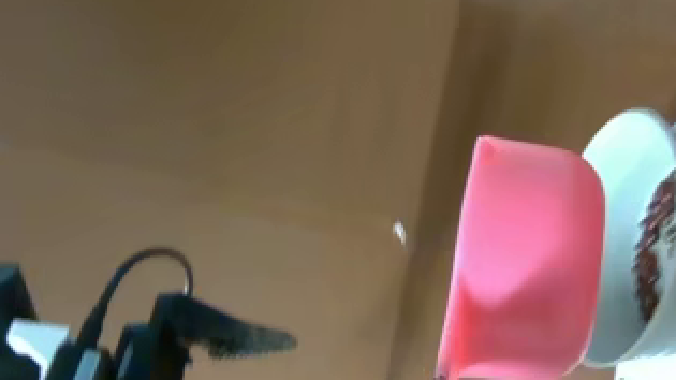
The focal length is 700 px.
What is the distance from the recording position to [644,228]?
0.355 metres

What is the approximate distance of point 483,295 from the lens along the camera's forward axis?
0.100 metres

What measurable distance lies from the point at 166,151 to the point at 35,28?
255 millimetres

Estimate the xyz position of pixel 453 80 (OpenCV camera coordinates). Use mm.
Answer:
(182, -170, 1068)

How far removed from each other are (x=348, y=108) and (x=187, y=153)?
0.831 ft

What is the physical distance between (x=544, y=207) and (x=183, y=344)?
1.337 ft

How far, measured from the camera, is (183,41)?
110.5 cm

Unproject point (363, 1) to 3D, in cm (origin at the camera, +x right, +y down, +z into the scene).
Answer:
(4.5, -30.6, 113.0)

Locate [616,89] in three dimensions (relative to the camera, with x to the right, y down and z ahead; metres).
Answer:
(0.216, -0.078, 0.513)

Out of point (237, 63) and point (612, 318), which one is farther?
point (237, 63)

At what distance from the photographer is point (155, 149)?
1.101 m

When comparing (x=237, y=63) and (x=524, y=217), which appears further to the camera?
(x=237, y=63)

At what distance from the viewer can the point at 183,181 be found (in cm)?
110.3

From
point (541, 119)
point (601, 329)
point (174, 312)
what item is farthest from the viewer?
point (541, 119)

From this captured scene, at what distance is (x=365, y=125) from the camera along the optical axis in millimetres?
1123

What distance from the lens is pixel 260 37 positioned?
1113 mm

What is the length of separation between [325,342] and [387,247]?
17.7cm

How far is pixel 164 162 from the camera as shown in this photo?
3.613 ft

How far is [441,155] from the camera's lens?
1053mm

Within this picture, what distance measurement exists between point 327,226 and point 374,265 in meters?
0.098

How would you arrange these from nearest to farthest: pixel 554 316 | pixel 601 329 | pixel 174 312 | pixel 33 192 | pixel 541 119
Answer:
pixel 554 316 < pixel 601 329 < pixel 174 312 < pixel 541 119 < pixel 33 192

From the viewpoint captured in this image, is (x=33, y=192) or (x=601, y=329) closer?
(x=601, y=329)

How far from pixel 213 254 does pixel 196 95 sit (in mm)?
243
